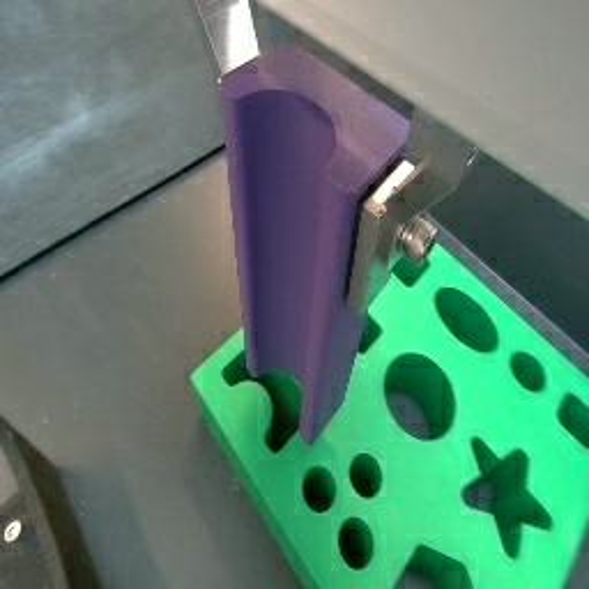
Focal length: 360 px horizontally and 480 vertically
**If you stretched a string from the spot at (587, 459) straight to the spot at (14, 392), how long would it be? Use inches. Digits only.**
17.3

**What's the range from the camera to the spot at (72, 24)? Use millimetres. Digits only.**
378

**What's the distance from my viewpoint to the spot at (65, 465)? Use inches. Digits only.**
10.8

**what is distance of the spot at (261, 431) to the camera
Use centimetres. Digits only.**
24.3

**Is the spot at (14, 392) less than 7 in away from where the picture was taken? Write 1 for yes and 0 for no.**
0

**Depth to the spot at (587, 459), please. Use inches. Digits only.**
9.6

